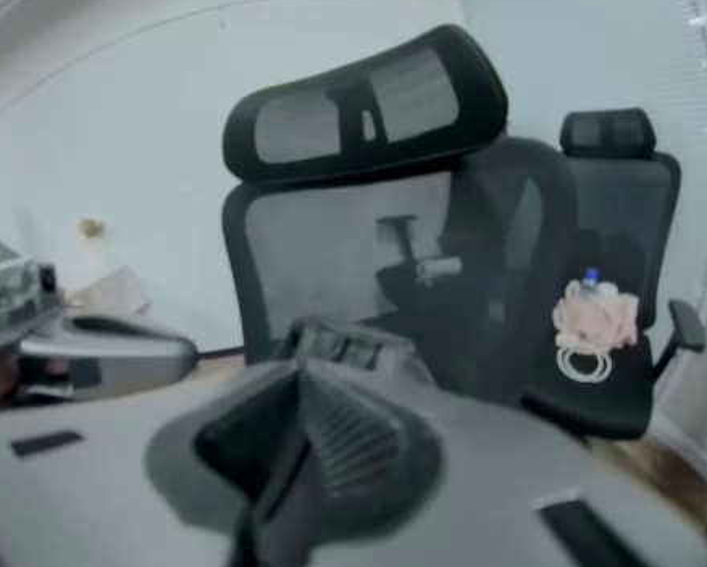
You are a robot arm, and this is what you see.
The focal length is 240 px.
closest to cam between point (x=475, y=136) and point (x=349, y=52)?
point (x=475, y=136)
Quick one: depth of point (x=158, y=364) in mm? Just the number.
104
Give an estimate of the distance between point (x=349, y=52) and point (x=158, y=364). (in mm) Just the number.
1651
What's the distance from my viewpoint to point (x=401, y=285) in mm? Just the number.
335
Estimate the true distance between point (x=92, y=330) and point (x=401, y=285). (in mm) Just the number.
330
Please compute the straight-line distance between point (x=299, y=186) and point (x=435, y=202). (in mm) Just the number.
212
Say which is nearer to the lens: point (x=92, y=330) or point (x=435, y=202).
point (x=92, y=330)
